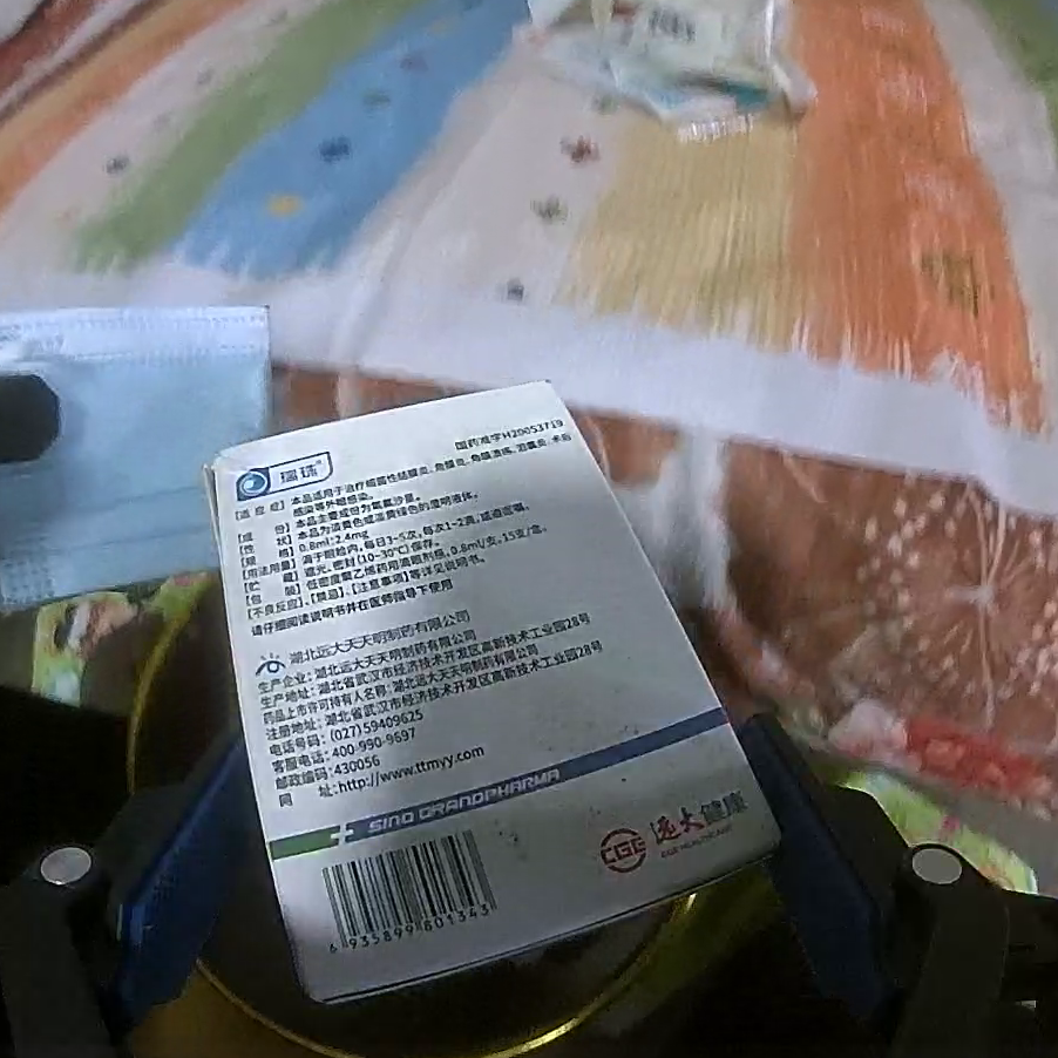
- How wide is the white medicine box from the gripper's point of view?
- Just about 6.9cm.
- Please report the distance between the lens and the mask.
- Roughly 15.2cm from the viewpoint.
